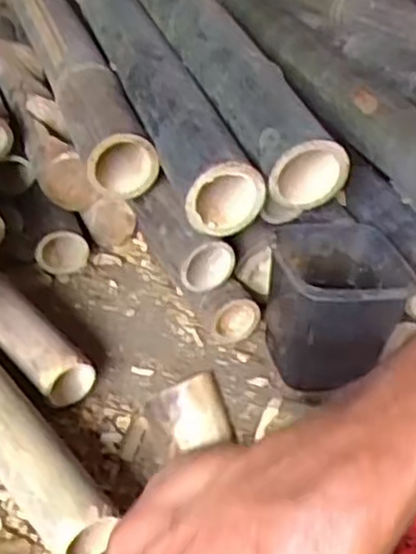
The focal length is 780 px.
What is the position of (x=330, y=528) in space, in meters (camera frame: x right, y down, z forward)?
(0.040, 0.082, 0.248)

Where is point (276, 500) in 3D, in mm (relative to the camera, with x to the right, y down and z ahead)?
(23, 75, 256)

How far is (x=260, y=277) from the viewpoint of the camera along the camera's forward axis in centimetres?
80.2

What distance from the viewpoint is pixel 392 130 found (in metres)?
0.816

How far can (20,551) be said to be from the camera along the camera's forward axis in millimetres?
545

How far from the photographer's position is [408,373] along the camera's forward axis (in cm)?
27.8

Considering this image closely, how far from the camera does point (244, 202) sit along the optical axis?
709mm

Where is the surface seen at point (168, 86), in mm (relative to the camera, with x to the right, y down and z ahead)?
(-40, -187, 789)

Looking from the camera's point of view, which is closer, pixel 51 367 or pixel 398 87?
pixel 51 367

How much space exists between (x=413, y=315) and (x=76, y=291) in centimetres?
34.2

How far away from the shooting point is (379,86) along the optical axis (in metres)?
0.871

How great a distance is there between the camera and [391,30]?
0.933m

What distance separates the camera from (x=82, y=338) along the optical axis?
0.734 meters

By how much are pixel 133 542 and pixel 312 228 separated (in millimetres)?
500

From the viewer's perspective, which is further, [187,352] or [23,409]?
[187,352]

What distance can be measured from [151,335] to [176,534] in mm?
500

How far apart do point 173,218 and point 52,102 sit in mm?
230

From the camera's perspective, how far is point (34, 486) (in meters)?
0.541

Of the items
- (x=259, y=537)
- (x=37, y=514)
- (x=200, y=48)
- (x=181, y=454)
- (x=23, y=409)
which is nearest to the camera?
(x=259, y=537)

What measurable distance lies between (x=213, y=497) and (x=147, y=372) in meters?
0.461

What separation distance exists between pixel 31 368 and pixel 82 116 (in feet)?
0.890

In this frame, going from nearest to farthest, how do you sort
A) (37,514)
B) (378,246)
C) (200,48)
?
(37,514) → (378,246) → (200,48)

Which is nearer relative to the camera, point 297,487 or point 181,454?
point 297,487
